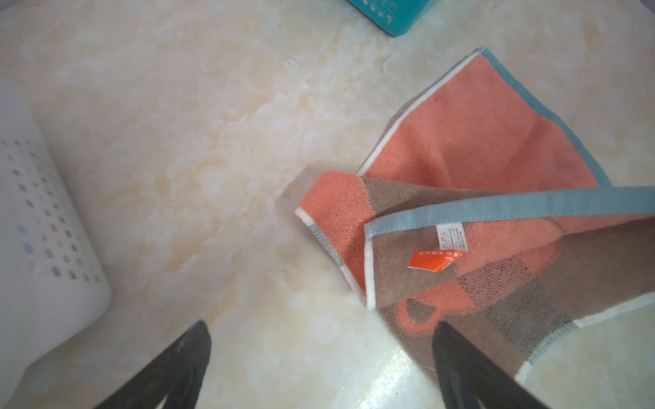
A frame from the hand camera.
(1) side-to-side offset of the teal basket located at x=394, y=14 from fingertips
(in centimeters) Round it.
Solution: 8 centimeters right, approximately.
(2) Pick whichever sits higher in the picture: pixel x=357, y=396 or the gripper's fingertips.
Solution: In the picture, the gripper's fingertips appear higher than pixel x=357, y=396.
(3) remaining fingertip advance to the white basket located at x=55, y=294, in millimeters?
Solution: 27 millimeters forward.
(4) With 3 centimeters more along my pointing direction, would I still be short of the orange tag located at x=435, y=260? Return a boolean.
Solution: true
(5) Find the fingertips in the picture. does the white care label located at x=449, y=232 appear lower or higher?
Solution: The white care label located at x=449, y=232 is higher in the picture.
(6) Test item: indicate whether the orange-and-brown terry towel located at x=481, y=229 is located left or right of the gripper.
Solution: Right, as far as I can tell.
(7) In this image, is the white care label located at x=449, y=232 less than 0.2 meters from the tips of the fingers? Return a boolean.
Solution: true
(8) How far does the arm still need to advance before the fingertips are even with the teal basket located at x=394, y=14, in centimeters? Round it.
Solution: About 23 centimeters, forward only.
